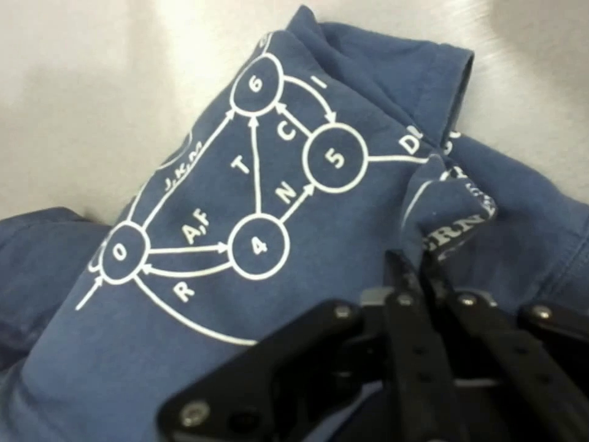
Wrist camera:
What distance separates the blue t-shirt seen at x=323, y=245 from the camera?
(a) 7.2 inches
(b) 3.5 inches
a
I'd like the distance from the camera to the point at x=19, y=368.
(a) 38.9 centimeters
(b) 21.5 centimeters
b
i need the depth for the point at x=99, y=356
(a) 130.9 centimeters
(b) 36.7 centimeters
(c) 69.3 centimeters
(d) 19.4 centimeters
d
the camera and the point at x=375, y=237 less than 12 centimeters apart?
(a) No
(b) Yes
a
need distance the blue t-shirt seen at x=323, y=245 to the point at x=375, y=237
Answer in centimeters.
2.1 centimeters
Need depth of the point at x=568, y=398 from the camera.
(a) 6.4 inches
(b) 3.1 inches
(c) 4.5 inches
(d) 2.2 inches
b
